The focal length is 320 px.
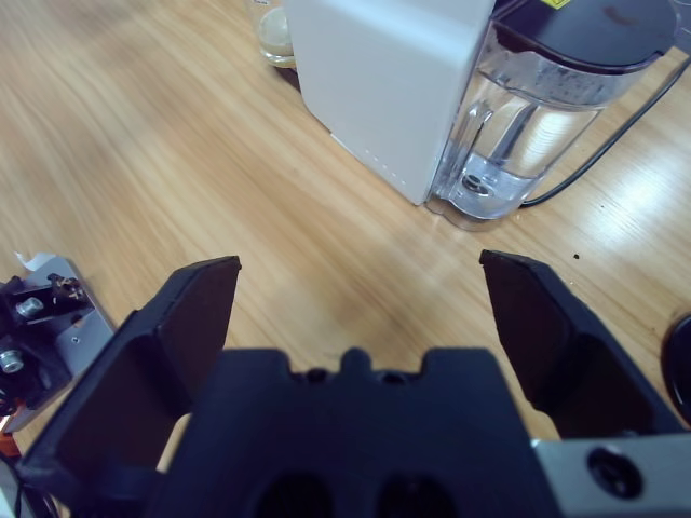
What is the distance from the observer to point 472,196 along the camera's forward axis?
26.0cm

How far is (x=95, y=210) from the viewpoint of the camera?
0.309 metres

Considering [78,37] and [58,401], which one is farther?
[78,37]

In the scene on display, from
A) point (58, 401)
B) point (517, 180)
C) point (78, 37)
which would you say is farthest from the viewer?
point (78, 37)

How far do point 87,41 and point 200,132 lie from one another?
0.245 m

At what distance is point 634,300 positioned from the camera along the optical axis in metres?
0.271

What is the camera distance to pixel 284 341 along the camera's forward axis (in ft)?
0.864

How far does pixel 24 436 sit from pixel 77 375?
0.064m

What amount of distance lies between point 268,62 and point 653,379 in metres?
0.471

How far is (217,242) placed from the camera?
0.971 ft

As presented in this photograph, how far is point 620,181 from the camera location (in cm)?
31.3

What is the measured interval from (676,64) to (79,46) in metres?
0.754

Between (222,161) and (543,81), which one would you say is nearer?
(543,81)

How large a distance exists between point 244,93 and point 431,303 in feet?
1.021

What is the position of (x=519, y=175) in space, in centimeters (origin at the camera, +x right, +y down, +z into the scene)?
(11.5, -6.9, 22.3)

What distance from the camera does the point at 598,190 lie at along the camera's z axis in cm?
31.0

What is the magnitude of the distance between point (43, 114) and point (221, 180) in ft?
0.813

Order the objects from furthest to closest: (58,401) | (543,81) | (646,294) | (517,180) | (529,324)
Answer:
(646,294) > (58,401) > (517,180) > (543,81) > (529,324)

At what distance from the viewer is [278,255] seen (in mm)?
290

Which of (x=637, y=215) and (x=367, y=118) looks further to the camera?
(x=637, y=215)

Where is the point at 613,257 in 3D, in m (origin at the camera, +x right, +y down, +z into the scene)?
(0.233, -0.015, 0.286)

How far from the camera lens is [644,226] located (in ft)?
0.971

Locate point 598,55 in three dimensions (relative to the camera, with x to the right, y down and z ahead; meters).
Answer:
(0.111, -0.099, 0.141)
